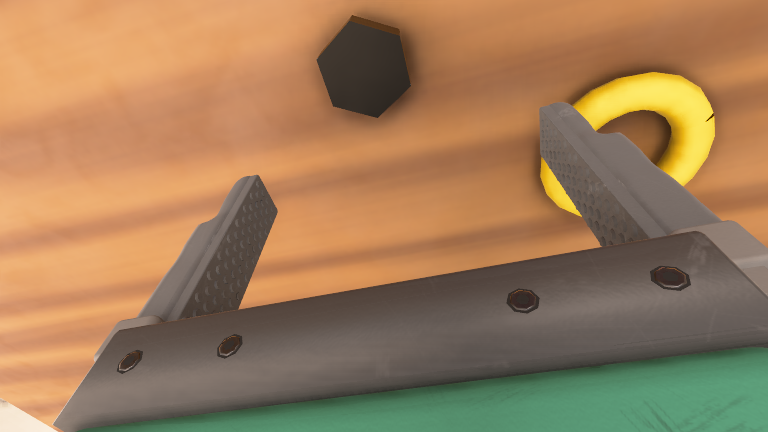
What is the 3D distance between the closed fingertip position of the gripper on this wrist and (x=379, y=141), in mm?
40

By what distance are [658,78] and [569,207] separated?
6.6 centimetres

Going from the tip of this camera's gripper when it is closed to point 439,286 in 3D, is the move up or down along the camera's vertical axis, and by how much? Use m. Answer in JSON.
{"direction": "down", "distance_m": 0.033}

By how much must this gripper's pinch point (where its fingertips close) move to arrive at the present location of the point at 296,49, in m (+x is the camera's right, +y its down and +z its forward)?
(-0.042, -0.051, 0.011)

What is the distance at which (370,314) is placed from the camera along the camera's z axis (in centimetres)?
6.4

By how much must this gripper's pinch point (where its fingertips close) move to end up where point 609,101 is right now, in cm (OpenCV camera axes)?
(9.0, -2.7, 0.7)

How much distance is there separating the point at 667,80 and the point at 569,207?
0.067 m

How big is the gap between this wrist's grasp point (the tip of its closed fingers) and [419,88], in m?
0.044

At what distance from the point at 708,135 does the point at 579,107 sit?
0.193 ft

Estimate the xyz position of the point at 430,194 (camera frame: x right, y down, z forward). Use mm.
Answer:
(25, -12, 206)

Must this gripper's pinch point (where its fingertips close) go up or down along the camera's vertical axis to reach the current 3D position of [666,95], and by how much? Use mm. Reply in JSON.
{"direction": "up", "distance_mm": 29}

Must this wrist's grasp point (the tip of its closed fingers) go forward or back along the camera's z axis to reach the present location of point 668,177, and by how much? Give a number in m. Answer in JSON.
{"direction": "back", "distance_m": 0.062}

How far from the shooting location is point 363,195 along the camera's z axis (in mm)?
207

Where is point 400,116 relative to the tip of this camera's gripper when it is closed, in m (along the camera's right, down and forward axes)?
(0.003, -0.027, 0.028)

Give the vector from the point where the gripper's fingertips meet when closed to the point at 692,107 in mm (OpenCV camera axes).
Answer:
(125, -25, 7)

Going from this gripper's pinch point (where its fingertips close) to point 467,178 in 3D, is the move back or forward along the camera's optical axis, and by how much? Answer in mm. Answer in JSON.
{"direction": "forward", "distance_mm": 48}

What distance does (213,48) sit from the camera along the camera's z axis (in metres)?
0.163

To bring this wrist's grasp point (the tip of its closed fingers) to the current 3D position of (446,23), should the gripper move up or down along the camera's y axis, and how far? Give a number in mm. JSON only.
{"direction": "up", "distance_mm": 58}

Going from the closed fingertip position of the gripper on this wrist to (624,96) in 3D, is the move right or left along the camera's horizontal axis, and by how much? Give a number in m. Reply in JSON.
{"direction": "right", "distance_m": 0.096}

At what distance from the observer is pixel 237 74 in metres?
0.169
